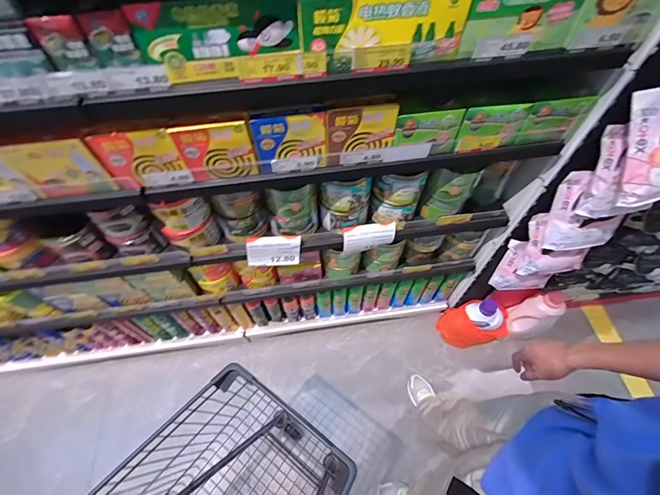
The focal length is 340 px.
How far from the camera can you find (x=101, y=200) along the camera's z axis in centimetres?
71.5

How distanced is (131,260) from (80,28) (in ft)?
1.911

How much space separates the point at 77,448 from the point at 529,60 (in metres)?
2.066

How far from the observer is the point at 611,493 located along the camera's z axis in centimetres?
31.2

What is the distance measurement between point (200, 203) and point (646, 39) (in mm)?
926

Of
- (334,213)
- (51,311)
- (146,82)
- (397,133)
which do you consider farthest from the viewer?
(51,311)

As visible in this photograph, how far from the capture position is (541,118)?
0.692 m

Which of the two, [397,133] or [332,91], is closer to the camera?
[332,91]

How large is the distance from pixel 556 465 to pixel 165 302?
3.600 feet

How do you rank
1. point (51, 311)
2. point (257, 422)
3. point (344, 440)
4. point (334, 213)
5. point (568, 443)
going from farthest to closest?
point (344, 440)
point (51, 311)
point (257, 422)
point (334, 213)
point (568, 443)

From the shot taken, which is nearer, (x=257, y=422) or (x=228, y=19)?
(x=228, y=19)

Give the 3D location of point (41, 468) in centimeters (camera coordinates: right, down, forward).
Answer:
(-119.8, 91.8, 140.9)

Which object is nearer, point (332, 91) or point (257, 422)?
point (332, 91)

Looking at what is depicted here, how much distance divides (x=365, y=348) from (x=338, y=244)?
79.3 centimetres

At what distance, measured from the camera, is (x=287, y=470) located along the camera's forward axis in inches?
36.68

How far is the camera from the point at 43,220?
76.0 centimetres

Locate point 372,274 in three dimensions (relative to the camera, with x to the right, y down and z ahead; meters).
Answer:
(0.150, 0.093, 1.184)

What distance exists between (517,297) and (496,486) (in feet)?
3.959

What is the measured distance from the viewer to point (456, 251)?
1.169m

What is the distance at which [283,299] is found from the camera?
128.4 centimetres

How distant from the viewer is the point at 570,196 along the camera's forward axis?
79.6cm

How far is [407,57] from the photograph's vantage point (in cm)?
53.7

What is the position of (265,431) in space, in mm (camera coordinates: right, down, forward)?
(-189, 537, 991)
